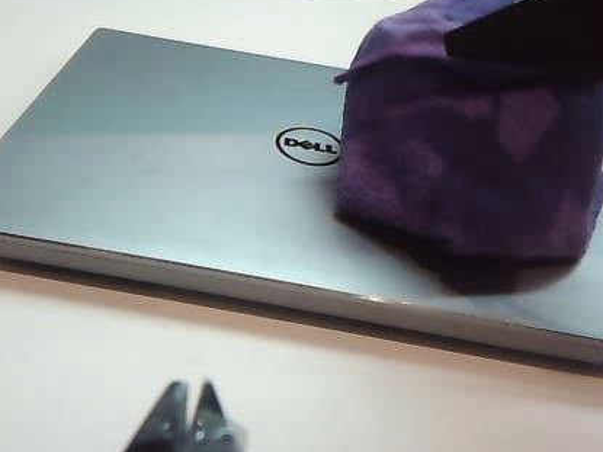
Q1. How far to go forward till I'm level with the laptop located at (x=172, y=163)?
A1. The laptop located at (x=172, y=163): 231 mm.

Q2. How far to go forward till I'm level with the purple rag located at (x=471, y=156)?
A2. The purple rag located at (x=471, y=156): 192 mm.

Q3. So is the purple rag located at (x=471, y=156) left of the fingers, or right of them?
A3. Confirmed: right.

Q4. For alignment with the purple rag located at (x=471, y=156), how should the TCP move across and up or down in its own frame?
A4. Move 103 mm to the right and 69 mm down.

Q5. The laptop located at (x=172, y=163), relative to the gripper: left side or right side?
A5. The answer is left.

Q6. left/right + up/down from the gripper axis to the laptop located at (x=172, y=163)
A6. The in-plane displacement from the gripper axis to the laptop located at (x=172, y=163) amounts to 37 mm to the left and 97 mm down.

